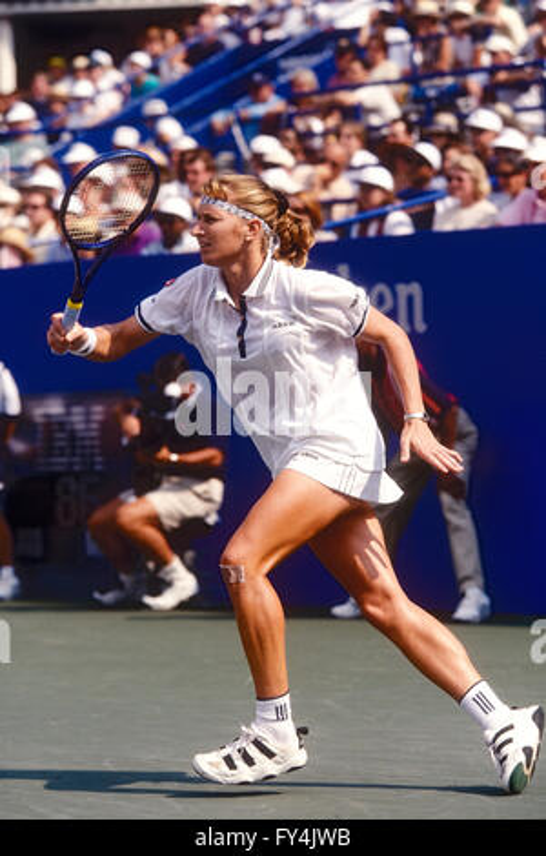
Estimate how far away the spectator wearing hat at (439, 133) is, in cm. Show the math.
Opposite edges: (453, 113), (432, 143)
True size ~ 28.0 cm
Apparent size = sqrt((453 - 432)**2 + (143 - 113)**2) = 37 px
Focal length ~ 1840 px
Depth = focal length * true size / apparent size = 1840 * 28.0 / 37 = 1392.4 cm
